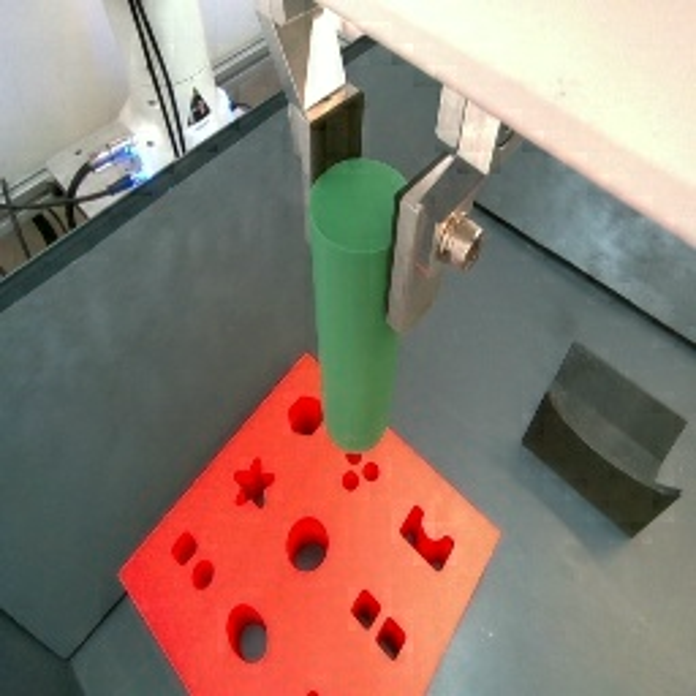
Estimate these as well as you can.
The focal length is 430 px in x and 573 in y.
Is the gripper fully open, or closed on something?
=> Closed on something
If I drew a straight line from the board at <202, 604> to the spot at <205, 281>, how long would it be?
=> 224 mm
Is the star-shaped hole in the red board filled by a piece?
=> No, it's empty
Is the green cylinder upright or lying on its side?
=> Upright
